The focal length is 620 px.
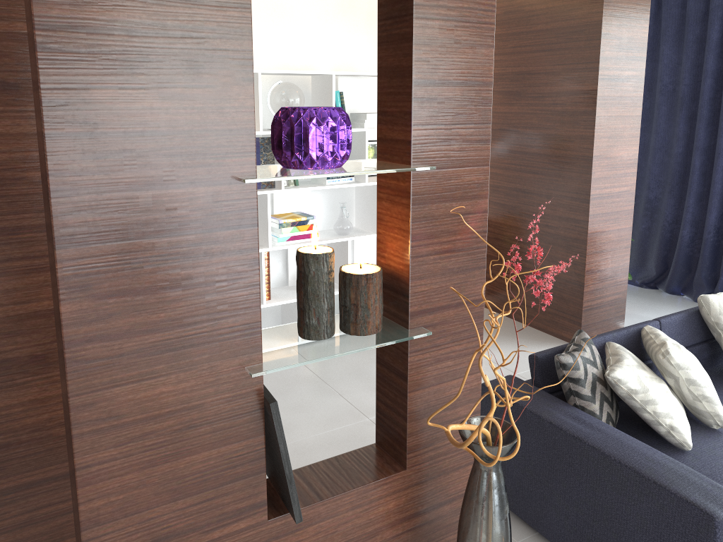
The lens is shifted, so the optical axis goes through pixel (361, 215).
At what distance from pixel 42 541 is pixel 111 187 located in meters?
1.82

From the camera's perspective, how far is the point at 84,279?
2.66 feet

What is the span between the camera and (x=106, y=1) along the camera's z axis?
2.54 feet

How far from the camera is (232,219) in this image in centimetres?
90

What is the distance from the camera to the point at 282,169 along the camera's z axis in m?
1.00

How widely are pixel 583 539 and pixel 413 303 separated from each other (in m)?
1.61

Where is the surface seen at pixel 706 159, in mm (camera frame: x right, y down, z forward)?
(2778, -453, 5023)

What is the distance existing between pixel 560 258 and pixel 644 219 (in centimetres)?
169

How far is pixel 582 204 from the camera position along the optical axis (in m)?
4.08

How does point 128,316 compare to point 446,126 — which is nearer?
point 128,316

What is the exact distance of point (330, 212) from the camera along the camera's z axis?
4390 mm

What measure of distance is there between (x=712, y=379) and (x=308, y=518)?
2.69m

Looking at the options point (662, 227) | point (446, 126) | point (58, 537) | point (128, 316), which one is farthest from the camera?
point (662, 227)

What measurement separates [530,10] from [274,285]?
2.59 m

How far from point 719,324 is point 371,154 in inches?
94.6

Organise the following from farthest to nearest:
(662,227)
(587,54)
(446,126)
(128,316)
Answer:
(662,227) → (587,54) → (446,126) → (128,316)

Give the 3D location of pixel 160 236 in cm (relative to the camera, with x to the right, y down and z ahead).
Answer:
(-27, 3, 85)

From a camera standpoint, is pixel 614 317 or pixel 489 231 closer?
pixel 614 317

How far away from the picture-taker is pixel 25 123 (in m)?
1.84

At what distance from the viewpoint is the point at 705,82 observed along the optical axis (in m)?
4.90

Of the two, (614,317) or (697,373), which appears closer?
(697,373)

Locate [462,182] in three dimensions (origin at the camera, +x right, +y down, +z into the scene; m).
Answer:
(0.18, -0.06, 1.11)

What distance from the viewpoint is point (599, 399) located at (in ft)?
7.89
